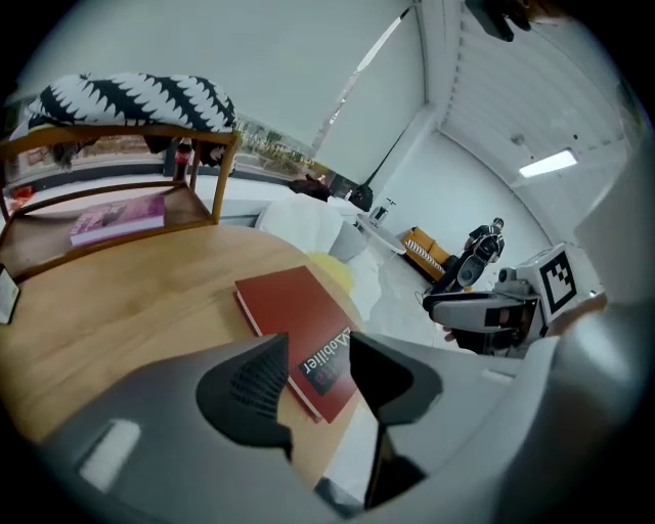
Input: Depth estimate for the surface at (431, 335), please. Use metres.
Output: 1.381 metres
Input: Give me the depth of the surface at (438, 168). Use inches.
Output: 97.7 inches
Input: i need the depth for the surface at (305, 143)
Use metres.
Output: 0.923 metres
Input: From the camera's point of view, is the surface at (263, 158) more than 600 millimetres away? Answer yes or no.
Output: Yes
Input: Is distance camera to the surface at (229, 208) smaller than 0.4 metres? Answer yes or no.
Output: No
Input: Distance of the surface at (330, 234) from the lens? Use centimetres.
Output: 106.3 centimetres
